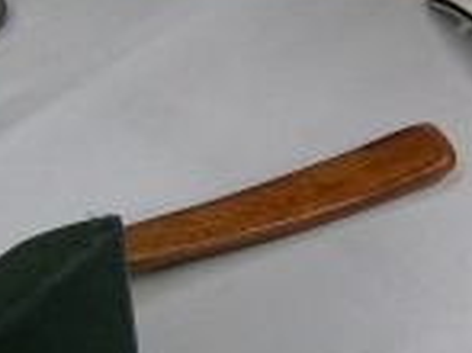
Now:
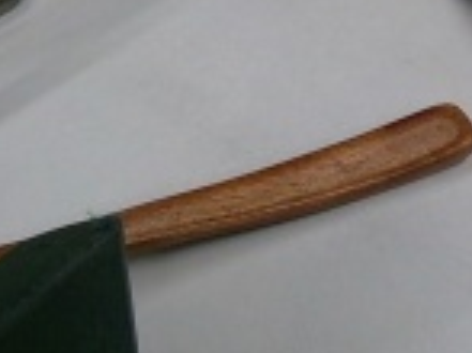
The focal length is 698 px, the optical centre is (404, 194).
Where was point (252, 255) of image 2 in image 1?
[233, 275]
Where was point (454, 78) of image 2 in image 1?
[432, 98]
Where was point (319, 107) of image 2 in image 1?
[300, 128]
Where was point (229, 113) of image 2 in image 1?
[211, 135]
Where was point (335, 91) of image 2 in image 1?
[315, 112]
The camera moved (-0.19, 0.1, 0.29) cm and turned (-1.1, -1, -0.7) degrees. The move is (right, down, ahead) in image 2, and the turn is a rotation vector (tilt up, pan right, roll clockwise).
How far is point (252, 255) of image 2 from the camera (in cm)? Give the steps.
Match in image 1: (233, 275)
Lens distortion: small
Corrected for the turn = (233, 275) rotated by (1.1, 1, 0.7) degrees = (245, 259)
Parallax in x = 245 - 252 = -7 px, too small to triangulate
Estimated depth ≈ 14.6 cm
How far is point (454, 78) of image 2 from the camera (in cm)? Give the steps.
Match in image 1: (432, 98)
Lens distortion: small
Corrected for the turn = (432, 98) rotated by (1.1, 1, 0.7) degrees = (446, 85)
Parallax in x = 446 - 454 = -8 px, too small to triangulate
Estimated depth ≈ 18.7 cm
